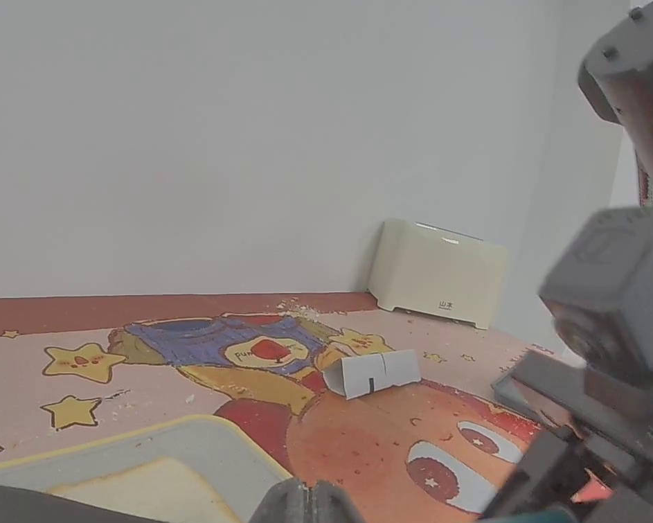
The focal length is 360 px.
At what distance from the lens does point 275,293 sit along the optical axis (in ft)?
1.875

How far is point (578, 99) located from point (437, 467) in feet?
5.284

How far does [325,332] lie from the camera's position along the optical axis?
44.1cm

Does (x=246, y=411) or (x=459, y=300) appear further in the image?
(x=459, y=300)

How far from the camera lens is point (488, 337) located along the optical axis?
0.620 meters

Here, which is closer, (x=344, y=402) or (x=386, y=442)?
(x=386, y=442)

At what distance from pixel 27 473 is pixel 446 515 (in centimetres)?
22.7

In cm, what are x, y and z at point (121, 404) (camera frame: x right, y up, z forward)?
(-13.3, -9.1, 20.1)

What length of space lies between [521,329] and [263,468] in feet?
4.687

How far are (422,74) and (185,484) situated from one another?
0.798 m

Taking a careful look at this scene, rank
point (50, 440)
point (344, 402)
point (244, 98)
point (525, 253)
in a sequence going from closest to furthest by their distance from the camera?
1. point (50, 440)
2. point (344, 402)
3. point (244, 98)
4. point (525, 253)

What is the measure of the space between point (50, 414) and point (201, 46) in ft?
1.406

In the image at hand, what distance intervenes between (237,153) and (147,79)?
0.490ft

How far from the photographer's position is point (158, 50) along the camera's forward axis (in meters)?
0.369

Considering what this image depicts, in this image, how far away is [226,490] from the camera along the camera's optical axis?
15.5cm

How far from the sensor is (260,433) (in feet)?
0.701

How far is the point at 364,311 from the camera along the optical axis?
58.8 cm

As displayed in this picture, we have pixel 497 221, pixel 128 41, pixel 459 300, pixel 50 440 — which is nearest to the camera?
pixel 50 440

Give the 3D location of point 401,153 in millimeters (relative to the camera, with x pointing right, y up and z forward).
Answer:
(152, 219, 717)

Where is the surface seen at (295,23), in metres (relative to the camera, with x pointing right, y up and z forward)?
(-0.040, 0.352, 0.486)

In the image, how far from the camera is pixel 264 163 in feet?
1.660

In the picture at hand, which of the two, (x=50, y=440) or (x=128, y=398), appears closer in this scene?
(x=50, y=440)

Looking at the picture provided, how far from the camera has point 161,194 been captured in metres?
0.412
